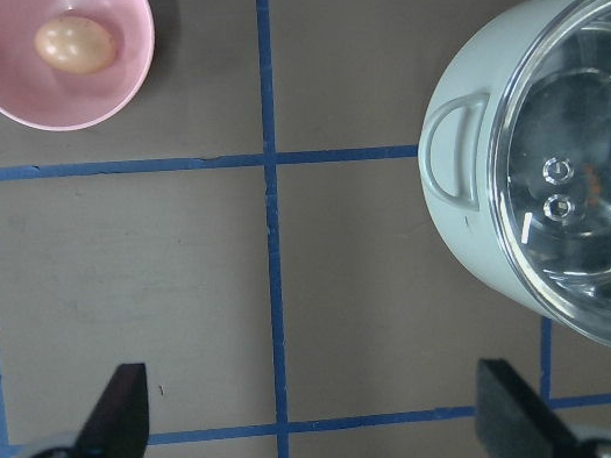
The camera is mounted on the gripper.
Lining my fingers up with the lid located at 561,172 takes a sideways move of 8.7 in right.
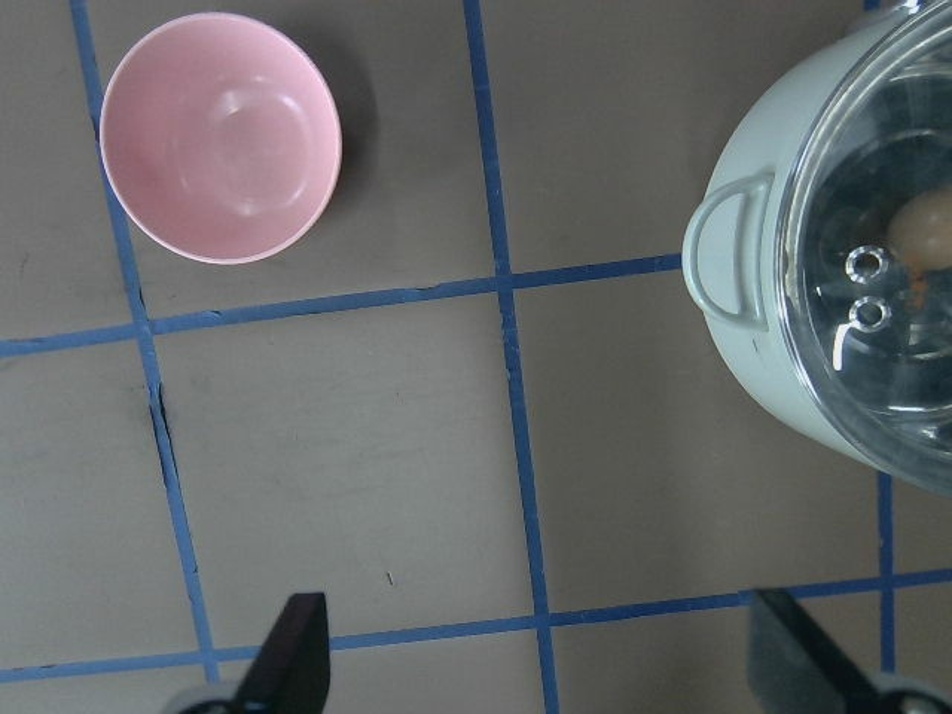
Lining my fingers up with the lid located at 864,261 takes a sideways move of 8.3 in right.
